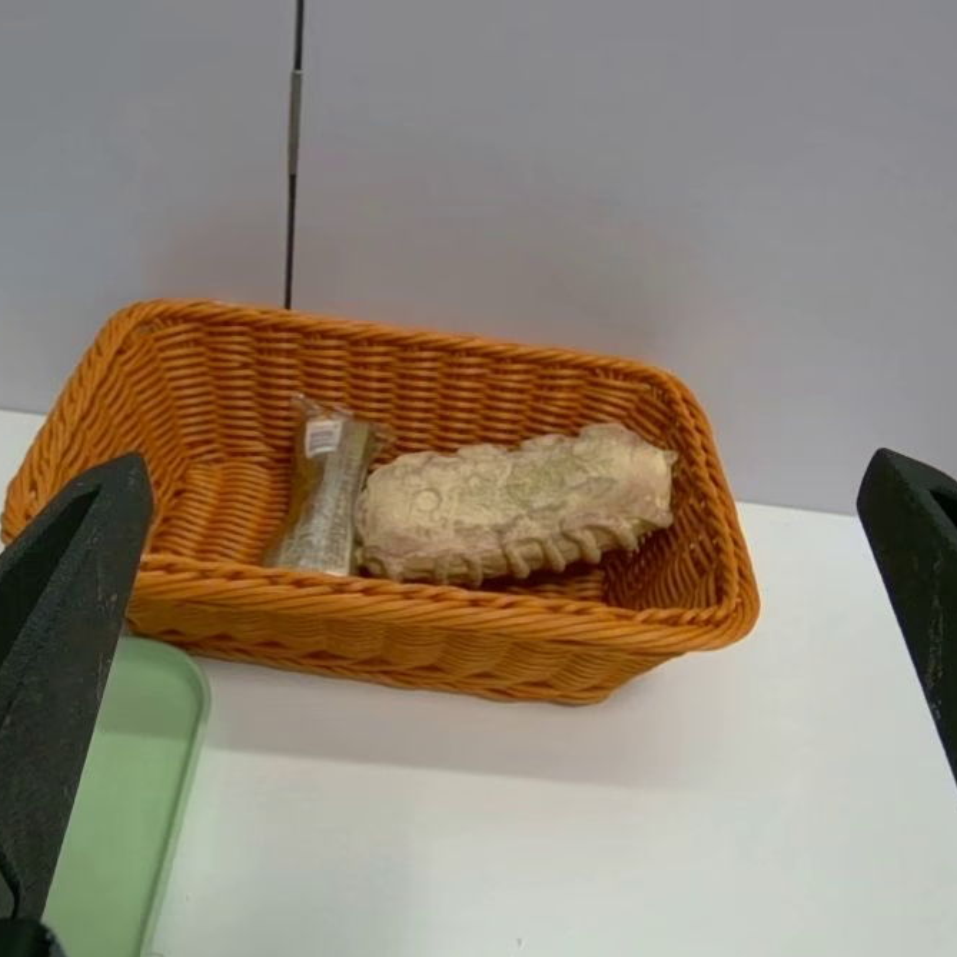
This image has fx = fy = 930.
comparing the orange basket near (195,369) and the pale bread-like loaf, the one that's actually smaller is the pale bread-like loaf.
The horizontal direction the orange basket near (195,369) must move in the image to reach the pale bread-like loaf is right.
